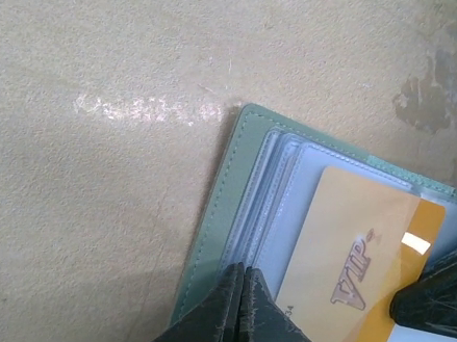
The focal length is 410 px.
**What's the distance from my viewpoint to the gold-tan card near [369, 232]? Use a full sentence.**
The distance from the camera to the gold-tan card near [369, 232] is 0.163 meters.

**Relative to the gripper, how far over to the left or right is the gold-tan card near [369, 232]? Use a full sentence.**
The left-right offset of the gold-tan card near [369, 232] with respect to the end effector is 0.050 meters to the right.

